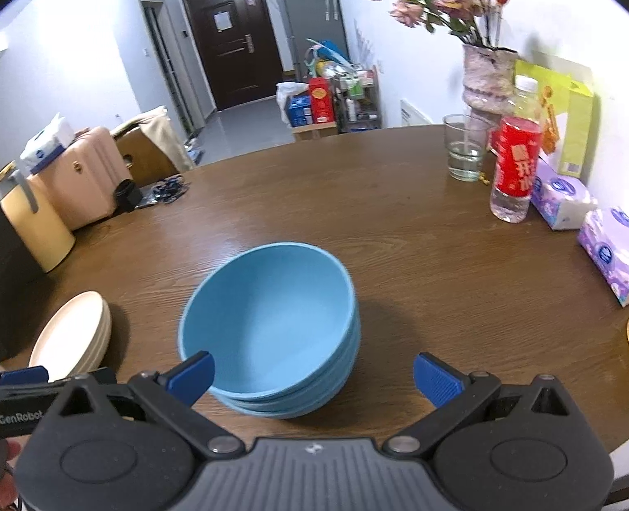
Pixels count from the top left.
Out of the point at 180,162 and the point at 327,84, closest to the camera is the point at 180,162.
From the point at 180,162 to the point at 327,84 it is 131.1 centimetres.
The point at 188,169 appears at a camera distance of 92.0 centimetres.
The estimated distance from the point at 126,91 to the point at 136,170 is 215.8 centimetres.
